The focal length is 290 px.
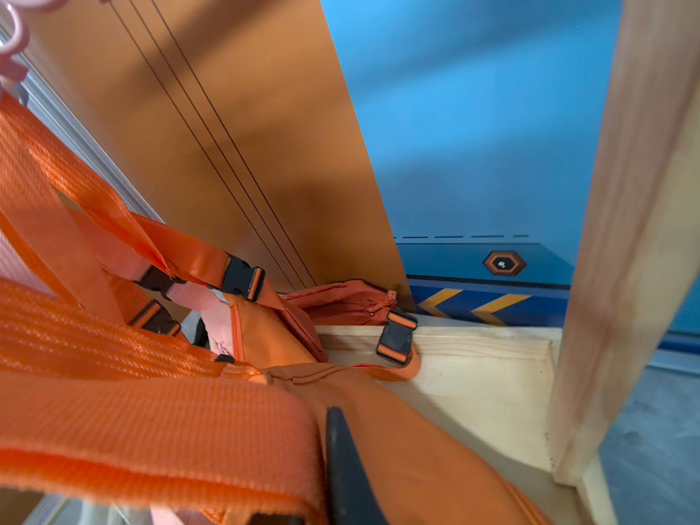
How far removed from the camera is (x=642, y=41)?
0.091 meters

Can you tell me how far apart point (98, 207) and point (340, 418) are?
9.63 inches

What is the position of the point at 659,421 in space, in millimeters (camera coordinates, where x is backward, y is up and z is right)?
(-347, -153, 315)

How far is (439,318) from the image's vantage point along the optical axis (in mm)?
523

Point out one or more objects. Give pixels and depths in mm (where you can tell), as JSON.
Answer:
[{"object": "orange bag", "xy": [429, 453]}, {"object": "black buckle", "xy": [396, 337], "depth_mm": 418}]

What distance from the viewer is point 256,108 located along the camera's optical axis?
36.7 cm

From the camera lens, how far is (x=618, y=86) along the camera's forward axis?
10.6 centimetres

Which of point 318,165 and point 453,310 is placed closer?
point 318,165

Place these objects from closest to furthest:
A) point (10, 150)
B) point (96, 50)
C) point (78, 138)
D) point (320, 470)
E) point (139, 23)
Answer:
point (320, 470) < point (10, 150) < point (139, 23) < point (96, 50) < point (78, 138)

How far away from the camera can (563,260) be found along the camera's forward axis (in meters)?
0.373

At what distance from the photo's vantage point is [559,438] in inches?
10.69

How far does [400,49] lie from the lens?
0.275m

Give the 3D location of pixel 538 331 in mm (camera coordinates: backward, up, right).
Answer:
(-379, -76, 220)

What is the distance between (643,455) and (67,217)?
0.541 meters

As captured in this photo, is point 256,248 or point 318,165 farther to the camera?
point 256,248

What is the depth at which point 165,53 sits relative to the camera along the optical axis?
0.355 m

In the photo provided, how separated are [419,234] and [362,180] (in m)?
0.107

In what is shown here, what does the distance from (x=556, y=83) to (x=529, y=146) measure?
0.171ft
